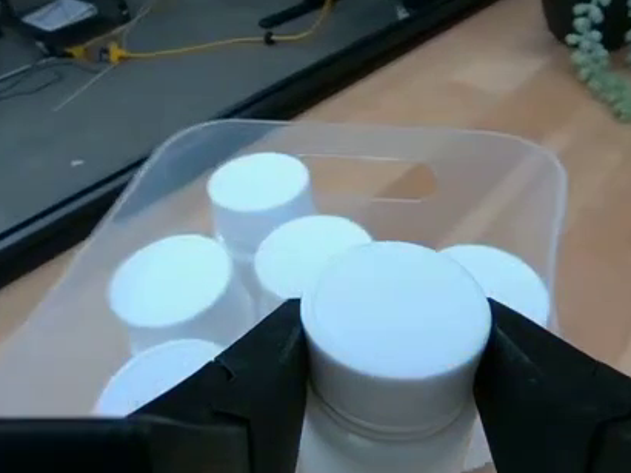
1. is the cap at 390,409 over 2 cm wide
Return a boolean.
true
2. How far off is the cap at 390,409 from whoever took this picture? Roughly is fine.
3 in
